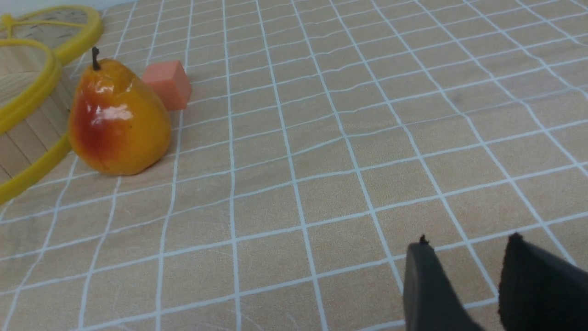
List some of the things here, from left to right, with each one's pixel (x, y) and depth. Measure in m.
yellow rimmed basket: [36, 100]; 0.357 m
yellow rimmed basket: [70, 31]; 0.552 m
pink block: [169, 80]; 0.389 m

